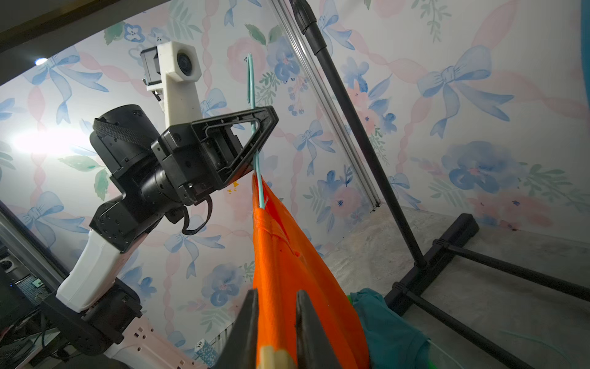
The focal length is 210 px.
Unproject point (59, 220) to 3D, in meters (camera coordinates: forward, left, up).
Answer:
(0.595, 0.643, -0.097)

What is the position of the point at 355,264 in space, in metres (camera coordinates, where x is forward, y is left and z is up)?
(0.665, -0.238, -0.241)

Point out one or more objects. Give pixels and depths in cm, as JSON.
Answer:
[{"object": "wall", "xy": [48, 142], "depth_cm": 56.5}]

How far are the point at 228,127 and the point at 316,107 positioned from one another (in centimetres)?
67.5

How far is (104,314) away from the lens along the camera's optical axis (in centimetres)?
36.4

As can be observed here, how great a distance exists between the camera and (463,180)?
543 mm

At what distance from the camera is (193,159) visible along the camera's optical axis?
0.646 feet

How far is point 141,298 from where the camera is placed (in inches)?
26.28

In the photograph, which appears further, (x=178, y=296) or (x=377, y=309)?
(x=178, y=296)

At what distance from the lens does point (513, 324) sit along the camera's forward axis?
35.8 centimetres

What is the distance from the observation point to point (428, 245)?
1.877ft

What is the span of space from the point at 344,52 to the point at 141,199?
673 millimetres

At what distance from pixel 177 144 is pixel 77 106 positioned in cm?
63.4

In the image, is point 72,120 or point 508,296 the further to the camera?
point 72,120

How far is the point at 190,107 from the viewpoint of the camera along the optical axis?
0.739ft

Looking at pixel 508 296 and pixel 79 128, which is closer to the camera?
pixel 508 296

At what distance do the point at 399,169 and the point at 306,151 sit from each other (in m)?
0.337

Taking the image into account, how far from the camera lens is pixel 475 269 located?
18.08 inches
